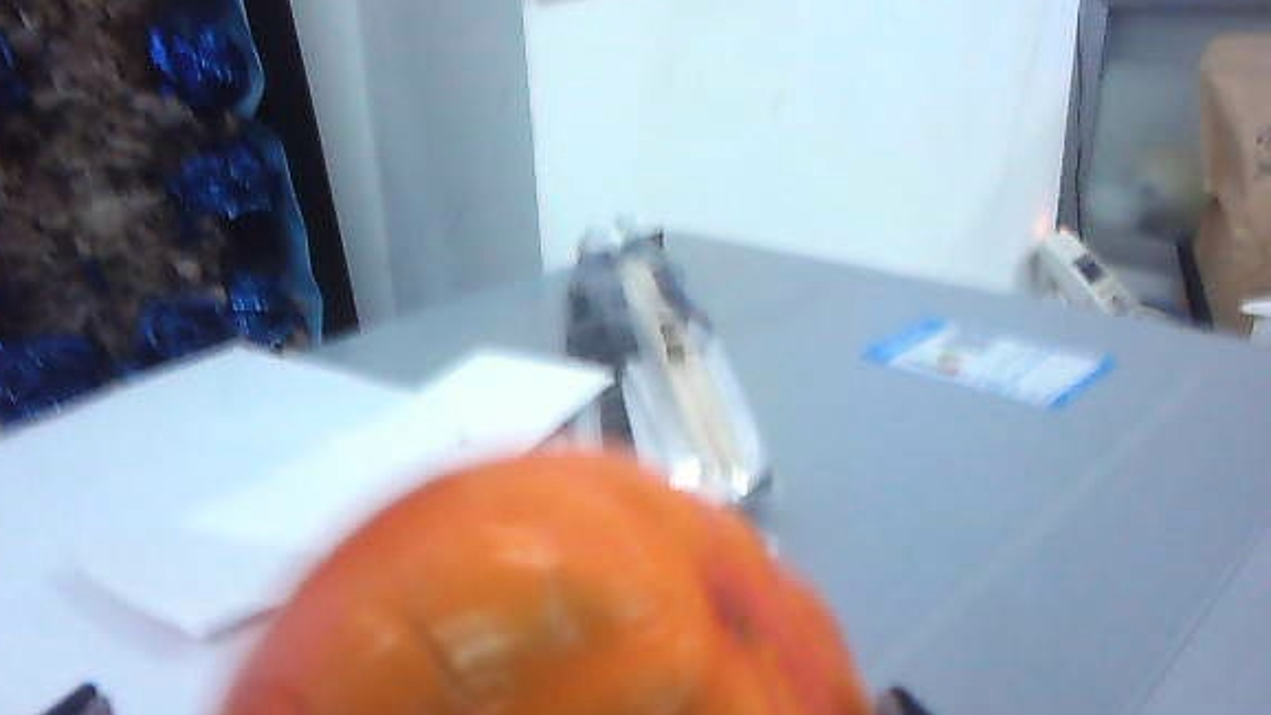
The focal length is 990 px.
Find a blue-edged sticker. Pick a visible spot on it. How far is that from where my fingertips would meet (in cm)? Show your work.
Where the fingertips would meet: pixel (488, 702), depth ≈ 9.5 cm
Blue-edged sticker: pixel (1010, 366), depth ≈ 32.0 cm
Ahead = object depth - fingertip depth = 32.0 - 9.5 = 22.5 cm
Right of the fingertips ≈ 14.5 cm
Down from the fingertips ≈ -1.7 cm
Straight-line distance = sqrt(ahead^2 + right^2 + down^2) = sqrt(22.5^2 + 14.5^2 + (-1.7)^2) = 26.8 cm
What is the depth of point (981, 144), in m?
0.835
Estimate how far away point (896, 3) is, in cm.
72.0
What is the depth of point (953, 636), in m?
0.198
